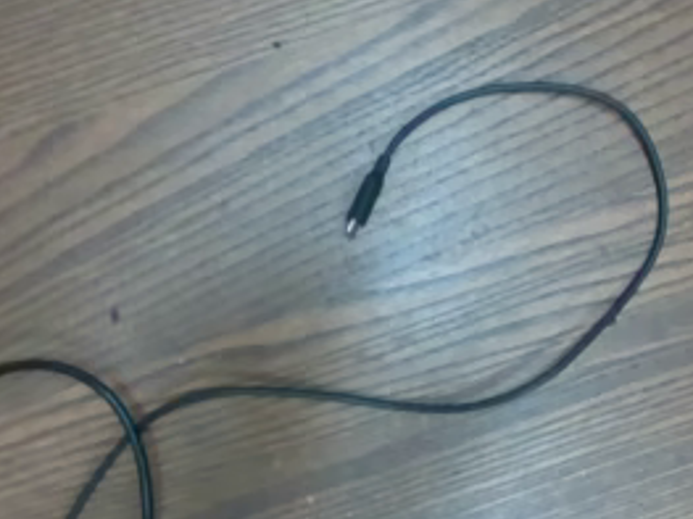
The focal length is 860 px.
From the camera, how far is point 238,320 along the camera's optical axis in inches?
15.93

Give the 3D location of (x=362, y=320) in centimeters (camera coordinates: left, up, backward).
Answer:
(-0.8, -2.8, -40.5)

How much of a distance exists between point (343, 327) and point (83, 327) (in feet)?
0.396

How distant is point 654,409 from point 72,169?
298 millimetres

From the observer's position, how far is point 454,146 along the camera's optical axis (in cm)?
40.8

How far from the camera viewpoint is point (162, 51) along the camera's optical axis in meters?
0.409

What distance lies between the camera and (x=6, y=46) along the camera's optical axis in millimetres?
409

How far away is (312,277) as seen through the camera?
405mm

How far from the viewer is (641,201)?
0.407 m

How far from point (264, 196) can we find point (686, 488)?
0.802 ft

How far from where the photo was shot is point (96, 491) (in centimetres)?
40.2

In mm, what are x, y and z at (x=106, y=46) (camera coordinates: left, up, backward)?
(113, 101, -409)

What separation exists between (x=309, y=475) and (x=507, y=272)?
0.133 metres

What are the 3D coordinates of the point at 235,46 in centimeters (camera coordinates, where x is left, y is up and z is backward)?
(5.2, 10.1, -40.9)

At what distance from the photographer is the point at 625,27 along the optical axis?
1.345ft

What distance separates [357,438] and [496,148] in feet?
0.499

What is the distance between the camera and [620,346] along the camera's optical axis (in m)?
0.404

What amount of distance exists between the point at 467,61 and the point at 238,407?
7.73 inches
